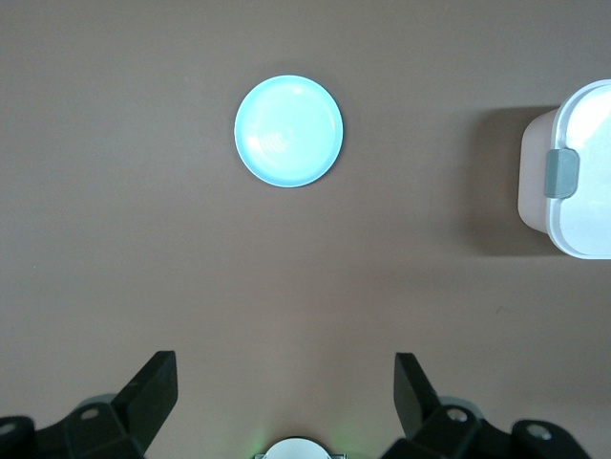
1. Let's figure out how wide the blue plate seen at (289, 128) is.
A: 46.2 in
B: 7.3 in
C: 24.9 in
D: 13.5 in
B
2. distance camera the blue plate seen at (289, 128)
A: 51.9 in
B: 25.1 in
B
